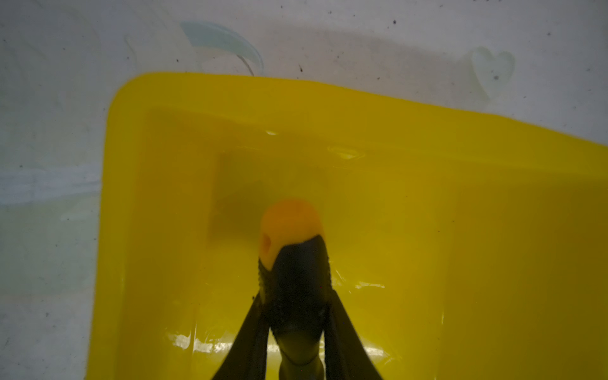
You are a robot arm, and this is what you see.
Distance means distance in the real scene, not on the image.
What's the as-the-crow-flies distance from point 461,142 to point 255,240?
About 0.112 meters.
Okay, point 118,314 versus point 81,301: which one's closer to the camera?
Point 118,314.
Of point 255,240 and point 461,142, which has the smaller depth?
Point 461,142.
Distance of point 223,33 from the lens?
About 0.137 meters.
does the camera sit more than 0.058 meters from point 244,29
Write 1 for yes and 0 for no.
1
